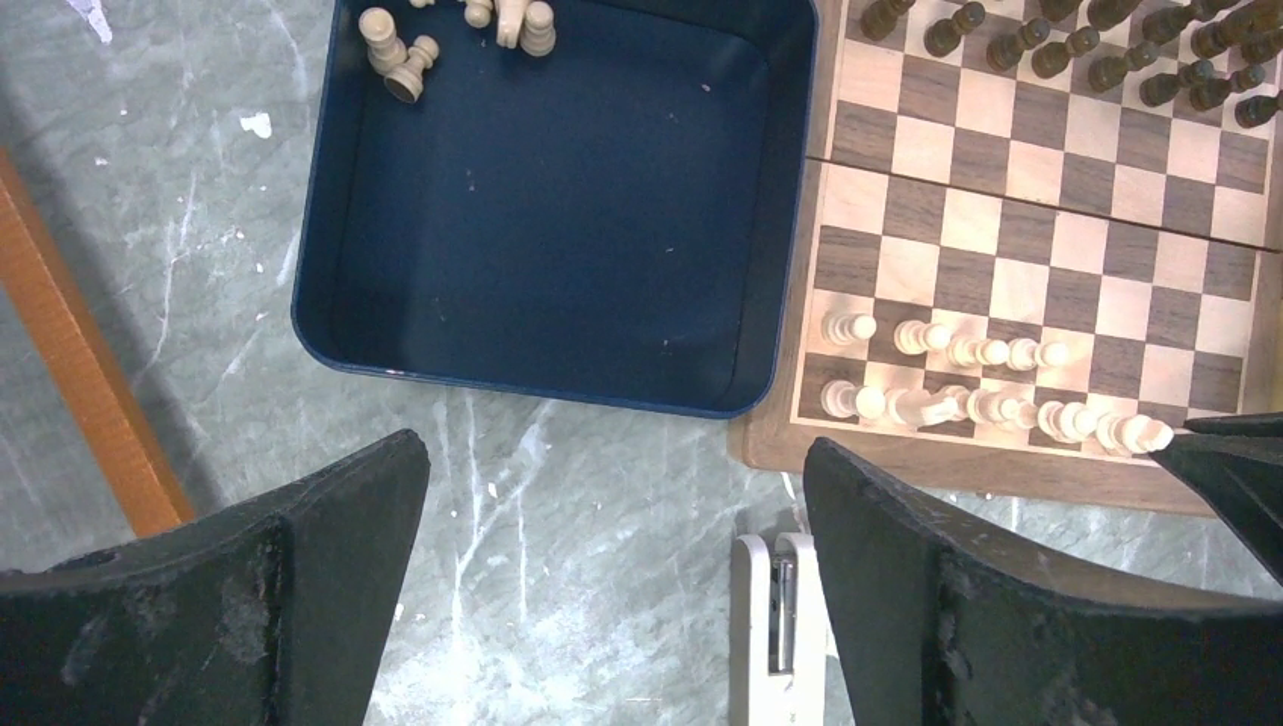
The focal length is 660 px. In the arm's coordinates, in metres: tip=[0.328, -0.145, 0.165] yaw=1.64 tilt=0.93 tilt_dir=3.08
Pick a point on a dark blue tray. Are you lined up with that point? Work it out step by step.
Dark blue tray: pixel (549, 218)
Where the gripper would land if lowered straight down: (567, 414)
Gap right in the image ≈ -0.010 m
Gap up in the image ≈ 0.091 m
Image right, in the arm's axes = (cos(yaw), sin(yaw)) = (cos(1.64), sin(1.64)) = (-0.069, 0.998)
Image up, in the arm's axes = (-sin(yaw), cos(yaw)) = (-0.998, -0.069)
Move = gap right · image right + gap up · image up = -0.010 · (-0.069, 0.998) + 0.091 · (-0.998, -0.069) = (-0.090, -0.016) m
New position = tip + move = (0.328, -0.145) + (-0.090, -0.016) = (0.238, -0.161) m
Distance to move = √((-0.090)² + (-0.016)²) = 0.091 m
Lined up (within 0.02 m)? 0.091 ≥ 0.02, so no
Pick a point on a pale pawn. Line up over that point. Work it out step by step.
Pale pawn: pixel (848, 325)
Where the gripper would land if lowered straight down: (567, 414)
Gap right in the image ≈ 0.118 m
Gap up in the image ≈ 0.041 m
Image right, in the arm's axes = (cos(yaw), sin(yaw)) = (cos(1.64), sin(1.64)) = (-0.069, 0.998)
Image up, in the arm's axes = (-sin(yaw), cos(yaw)) = (-0.998, -0.069)
Move = gap right · image right + gap up · image up = 0.118 · (-0.069, 0.998) + 0.041 · (-0.998, -0.069) = (-0.049, 0.115) m
New position = tip + move = (0.328, -0.145) + (-0.049, 0.115) = (0.279, -0.030) m
Distance to move = √((-0.049)² + 0.115²) = 0.125 m
Lined up before the move (within 0.02 m)? 0.125 ≥ 0.02, so no
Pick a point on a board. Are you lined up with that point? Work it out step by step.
Board: pixel (973, 248)
Where the gripper would land if lowered straight down: (567, 414)
Gap right in the image ≈ 0.192 m
Gap up in the image ≈ 0.082 m
Image right, in the arm's axes = (cos(yaw), sin(yaw)) = (cos(1.64), sin(1.64)) = (-0.069, 0.998)
Image up, in the arm's axes = (-sin(yaw), cos(yaw)) = (-0.998, -0.069)
Move = gap right · image right + gap up · image up = 0.192 · (-0.069, 0.998) + 0.082 · (-0.998, -0.069) = (-0.095, 0.186) m
New position = tip + move = (0.328, -0.145) + (-0.095, 0.186) = (0.233, 0.041) m
Distance to move = √((-0.095)² + 0.186²) = 0.209 m
Lined up (within 0.02 m)? 0.209 ≥ 0.02, so no
